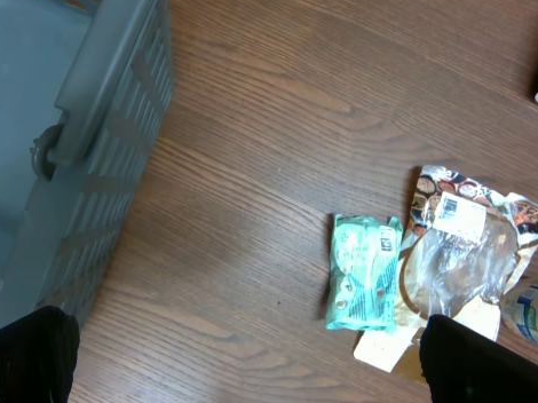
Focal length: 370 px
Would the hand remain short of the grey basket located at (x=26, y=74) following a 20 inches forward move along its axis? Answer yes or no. no
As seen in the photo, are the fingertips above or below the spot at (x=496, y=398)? The fingertips appear above the spot at (x=496, y=398) in the photo.
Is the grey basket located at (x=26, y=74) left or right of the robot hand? It's left for the grey basket located at (x=26, y=74).
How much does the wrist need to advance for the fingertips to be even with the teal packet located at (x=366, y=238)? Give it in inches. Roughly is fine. 10 inches in the pointing direction.
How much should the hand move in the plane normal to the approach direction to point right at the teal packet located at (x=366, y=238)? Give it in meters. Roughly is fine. It's 0.13 meters right and 0.14 meters down in the gripper's frame.
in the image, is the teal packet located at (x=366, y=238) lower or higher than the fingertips In the image, the teal packet located at (x=366, y=238) appears higher than the fingertips.
